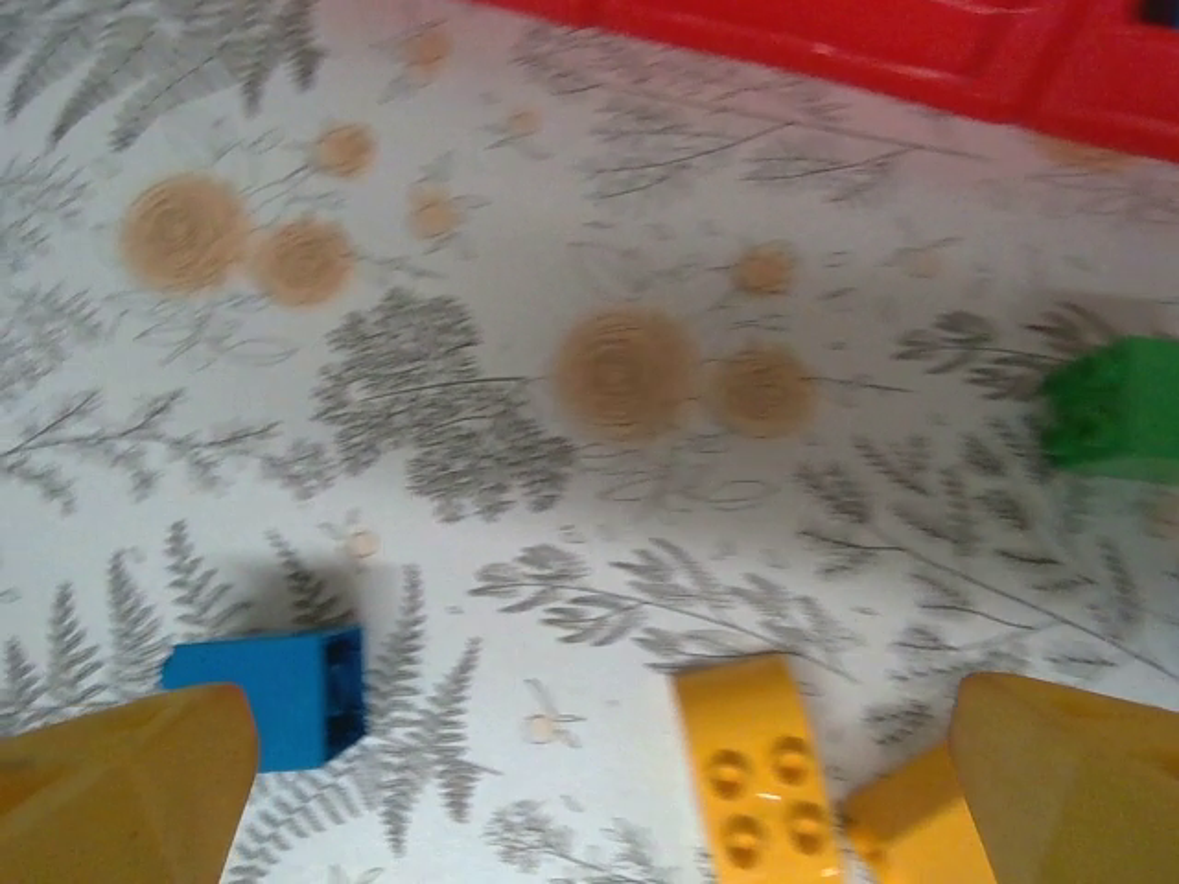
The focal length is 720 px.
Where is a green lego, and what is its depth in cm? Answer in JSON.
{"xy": [1115, 406], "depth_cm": 18.3}
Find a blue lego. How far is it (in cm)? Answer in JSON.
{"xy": [277, 691], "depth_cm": 17.4}
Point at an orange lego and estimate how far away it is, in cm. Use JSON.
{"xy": [752, 774], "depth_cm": 18.0}
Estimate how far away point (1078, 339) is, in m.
0.21
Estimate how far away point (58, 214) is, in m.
0.23
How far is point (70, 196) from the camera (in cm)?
23.1
